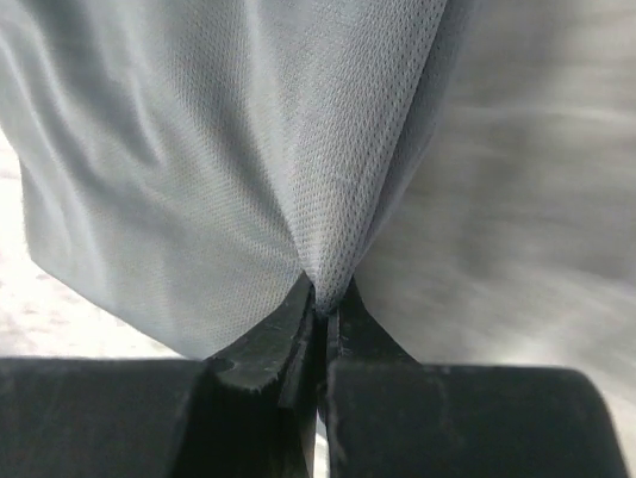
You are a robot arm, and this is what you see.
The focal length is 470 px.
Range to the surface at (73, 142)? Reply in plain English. Relative to the camera, the surface at (73, 142) sits at a depth of 22.6 cm.
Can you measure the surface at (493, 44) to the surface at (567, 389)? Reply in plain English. The distance from the surface at (493, 44) to the surface at (567, 389) is 10.9 cm.
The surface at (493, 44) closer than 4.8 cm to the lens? No.
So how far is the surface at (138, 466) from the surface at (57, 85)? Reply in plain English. From the surface at (138, 466) to the surface at (57, 85) it is 22.5 cm.
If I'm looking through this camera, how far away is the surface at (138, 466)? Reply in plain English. Measured from the camera, the surface at (138, 466) is 3.1 cm away.
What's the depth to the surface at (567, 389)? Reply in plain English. The range from the camera to the surface at (567, 389) is 3.2 cm.
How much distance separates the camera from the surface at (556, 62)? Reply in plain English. The depth at the surface at (556, 62) is 11.1 cm.
